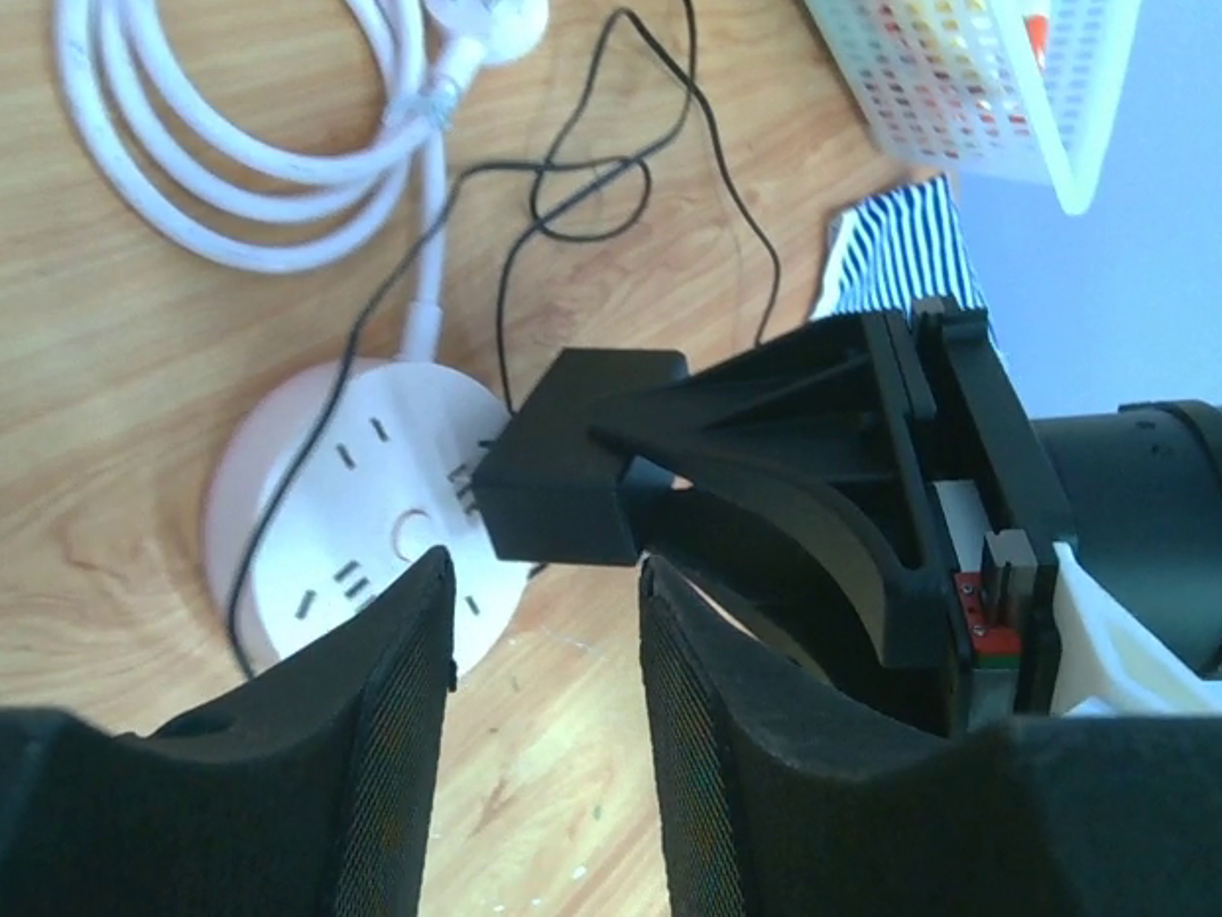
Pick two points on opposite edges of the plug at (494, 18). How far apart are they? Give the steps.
Physical span ≈ 3.5 cm
Edges: (433, 18), (548, 18)
Span in pixels = 548 − 433 = 115 px
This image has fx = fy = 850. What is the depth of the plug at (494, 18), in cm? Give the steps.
Depth = focal length × physical span / span in pixels = 850 × 3.5 / 115 = 25.9 cm
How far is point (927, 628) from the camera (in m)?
0.146
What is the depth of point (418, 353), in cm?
26.7
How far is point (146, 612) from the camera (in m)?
0.222
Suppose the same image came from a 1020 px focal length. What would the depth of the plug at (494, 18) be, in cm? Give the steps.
Depth = focal length × physical span / span in pixels = 1020 × 3.5 / 115 = 31.0 cm
